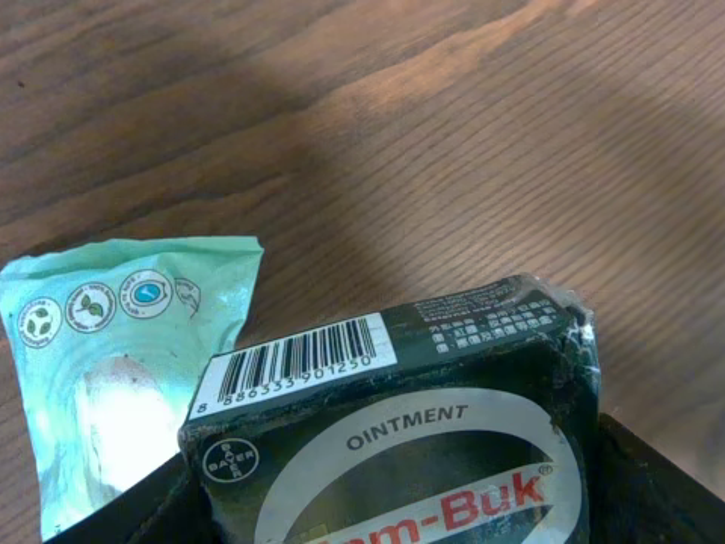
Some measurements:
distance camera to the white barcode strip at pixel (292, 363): 3.1 inches.
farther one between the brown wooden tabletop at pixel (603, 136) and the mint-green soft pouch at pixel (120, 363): The brown wooden tabletop.
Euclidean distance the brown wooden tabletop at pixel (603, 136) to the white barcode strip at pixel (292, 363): 7.1 inches.
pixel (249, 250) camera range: 6.3 inches.
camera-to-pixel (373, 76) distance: 7.4 inches.
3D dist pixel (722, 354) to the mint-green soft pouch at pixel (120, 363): 9.2 inches.
